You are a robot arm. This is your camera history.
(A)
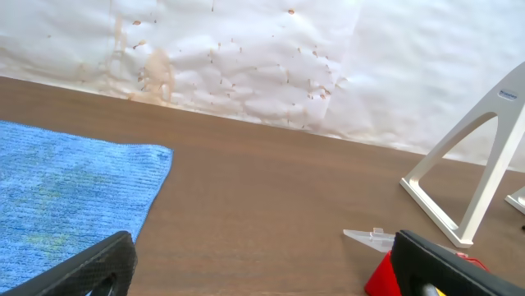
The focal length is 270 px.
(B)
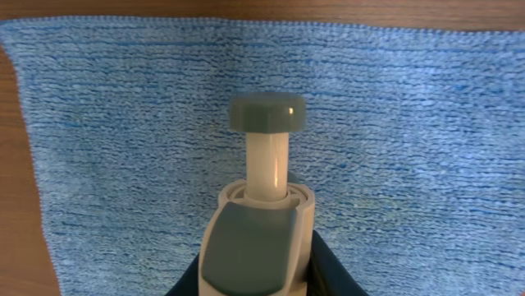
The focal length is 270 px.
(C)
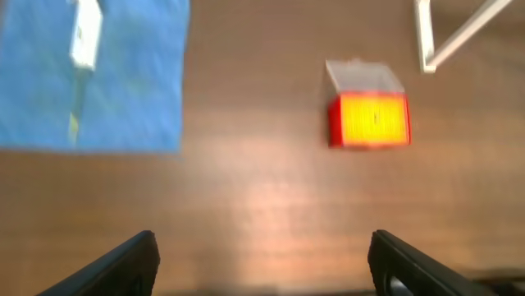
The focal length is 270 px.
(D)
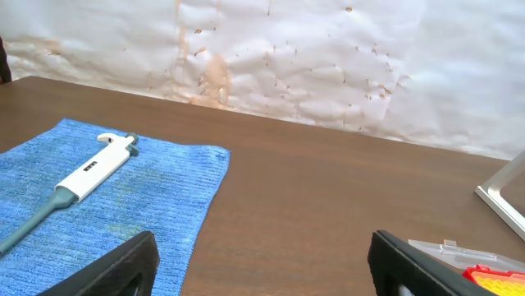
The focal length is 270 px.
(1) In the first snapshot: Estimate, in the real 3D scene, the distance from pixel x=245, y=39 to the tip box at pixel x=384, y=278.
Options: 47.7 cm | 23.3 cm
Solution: 47.7 cm
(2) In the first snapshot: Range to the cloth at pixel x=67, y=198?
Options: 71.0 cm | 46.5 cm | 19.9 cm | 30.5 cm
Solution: 30.5 cm
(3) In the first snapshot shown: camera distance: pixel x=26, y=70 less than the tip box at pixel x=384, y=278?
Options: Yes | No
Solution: No
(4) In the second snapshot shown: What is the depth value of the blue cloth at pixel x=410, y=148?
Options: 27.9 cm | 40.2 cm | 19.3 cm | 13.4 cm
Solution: 13.4 cm
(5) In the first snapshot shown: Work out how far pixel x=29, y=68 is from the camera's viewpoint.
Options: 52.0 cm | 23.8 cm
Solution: 52.0 cm
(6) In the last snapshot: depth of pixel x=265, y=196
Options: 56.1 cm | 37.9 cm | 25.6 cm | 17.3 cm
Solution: 37.9 cm
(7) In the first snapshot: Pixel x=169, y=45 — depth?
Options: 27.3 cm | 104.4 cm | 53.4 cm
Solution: 53.4 cm
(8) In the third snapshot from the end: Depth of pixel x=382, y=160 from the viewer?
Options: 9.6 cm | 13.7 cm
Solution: 13.7 cm
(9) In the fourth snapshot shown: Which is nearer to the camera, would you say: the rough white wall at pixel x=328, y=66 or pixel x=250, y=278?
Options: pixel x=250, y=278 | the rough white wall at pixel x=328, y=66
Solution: pixel x=250, y=278
